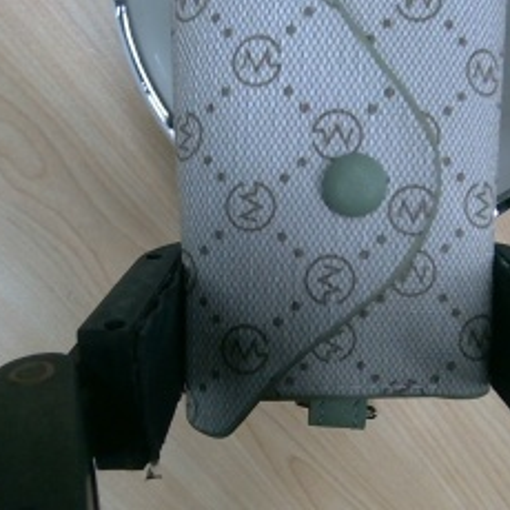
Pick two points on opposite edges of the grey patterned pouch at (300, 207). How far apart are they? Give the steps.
Real size ≈ 5.3 cm
Endpoints: (182, 207), (493, 207)
Size in the image = 493 − 182 = 311 px
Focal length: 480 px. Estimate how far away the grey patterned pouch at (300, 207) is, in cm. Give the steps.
Depth = focal length × real size / size in the image = 480 × 5.3 / 311 = 8.2 cm
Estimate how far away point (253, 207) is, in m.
0.081
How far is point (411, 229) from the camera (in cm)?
8.2
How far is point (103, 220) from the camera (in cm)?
19.1
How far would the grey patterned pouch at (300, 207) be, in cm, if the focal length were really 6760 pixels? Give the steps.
Depth = focal length × real size / size in the image = 6760 × 5.3 / 311 = 115.2 cm
